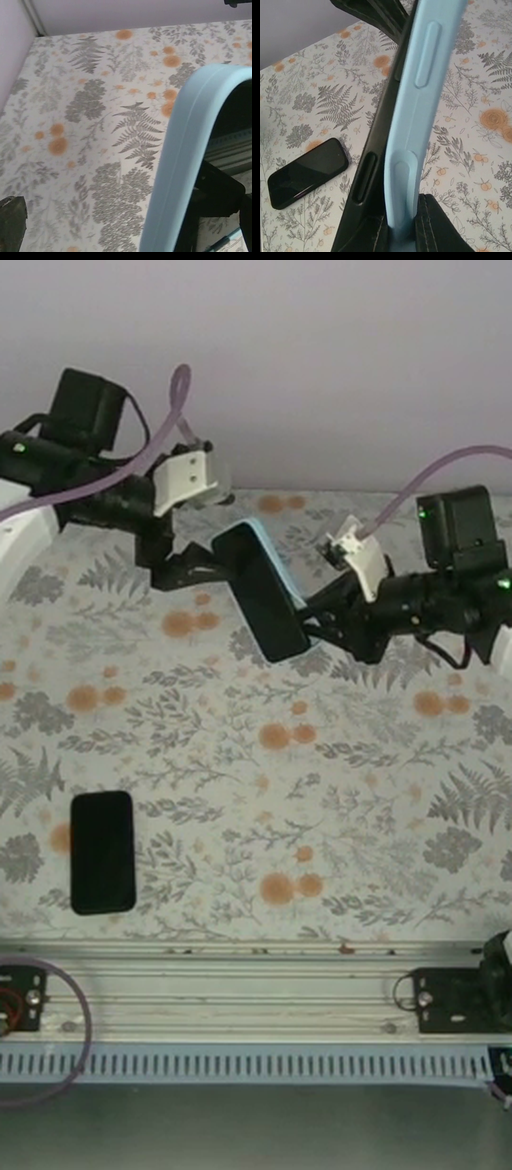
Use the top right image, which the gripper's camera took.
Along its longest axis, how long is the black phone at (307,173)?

I'd say 15.4 cm.

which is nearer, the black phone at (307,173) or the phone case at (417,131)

It looks like the phone case is nearer.

